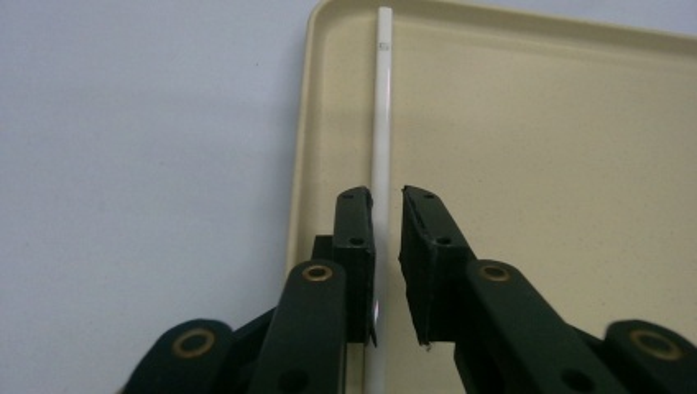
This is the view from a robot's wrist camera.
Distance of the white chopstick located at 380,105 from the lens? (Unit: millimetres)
approx. 151 mm

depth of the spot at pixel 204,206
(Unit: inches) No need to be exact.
approx. 5 in

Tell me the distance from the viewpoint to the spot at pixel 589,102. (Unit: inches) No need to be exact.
approx. 7 in

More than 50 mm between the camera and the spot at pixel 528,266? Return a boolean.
true

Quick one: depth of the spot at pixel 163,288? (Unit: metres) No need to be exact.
approx. 0.11 m

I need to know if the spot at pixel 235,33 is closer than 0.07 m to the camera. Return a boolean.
false

